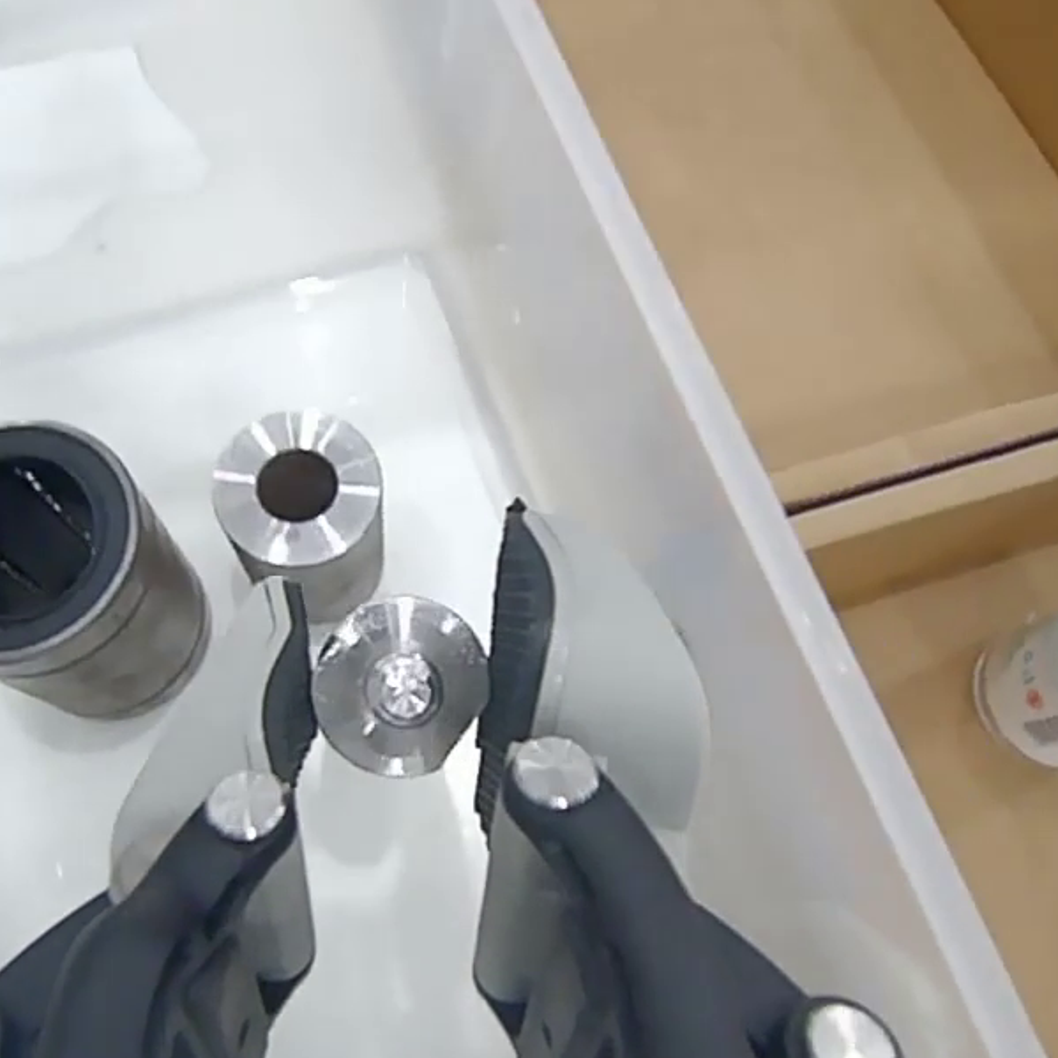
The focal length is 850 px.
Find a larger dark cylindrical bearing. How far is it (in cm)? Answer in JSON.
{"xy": [23, 557], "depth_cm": 18.7}
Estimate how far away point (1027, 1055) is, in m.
0.11
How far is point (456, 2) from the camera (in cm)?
18.9
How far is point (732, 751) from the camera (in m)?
0.16
